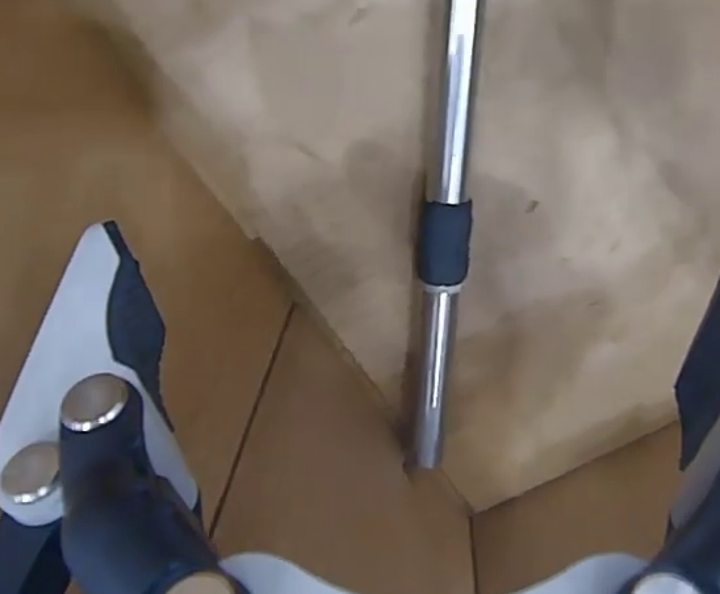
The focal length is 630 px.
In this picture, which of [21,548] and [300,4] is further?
[300,4]

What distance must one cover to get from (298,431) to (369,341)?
0.060 metres

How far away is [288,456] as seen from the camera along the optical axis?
21.9 cm

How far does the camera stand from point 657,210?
0.789ft

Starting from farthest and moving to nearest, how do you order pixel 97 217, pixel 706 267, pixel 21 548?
pixel 706 267, pixel 97 217, pixel 21 548

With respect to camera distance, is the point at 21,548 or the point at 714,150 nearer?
the point at 21,548

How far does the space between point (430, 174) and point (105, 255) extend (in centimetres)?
13.9

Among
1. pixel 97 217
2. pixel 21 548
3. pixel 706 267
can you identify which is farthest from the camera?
pixel 706 267

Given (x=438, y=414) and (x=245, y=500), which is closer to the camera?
(x=245, y=500)

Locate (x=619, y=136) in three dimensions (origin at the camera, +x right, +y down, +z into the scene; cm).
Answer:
(9.6, -5.6, 22.6)

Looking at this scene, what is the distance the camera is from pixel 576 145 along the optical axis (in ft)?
0.752

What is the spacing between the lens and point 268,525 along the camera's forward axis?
7.81 inches

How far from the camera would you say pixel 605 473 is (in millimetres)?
298

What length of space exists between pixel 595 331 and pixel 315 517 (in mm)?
133

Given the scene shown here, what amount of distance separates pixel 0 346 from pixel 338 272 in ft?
0.433

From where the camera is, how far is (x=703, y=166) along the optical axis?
0.228 metres

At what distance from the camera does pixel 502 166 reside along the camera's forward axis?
0.236 metres

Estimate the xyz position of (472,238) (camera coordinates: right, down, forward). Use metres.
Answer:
(0.043, -0.020, 0.253)

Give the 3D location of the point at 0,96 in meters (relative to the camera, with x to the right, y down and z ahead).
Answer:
(-0.097, -0.052, 0.177)

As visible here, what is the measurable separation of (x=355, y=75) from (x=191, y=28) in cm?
5.8

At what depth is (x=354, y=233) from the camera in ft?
0.834

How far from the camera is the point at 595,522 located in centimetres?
28.4

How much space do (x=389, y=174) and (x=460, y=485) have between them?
15.7 cm
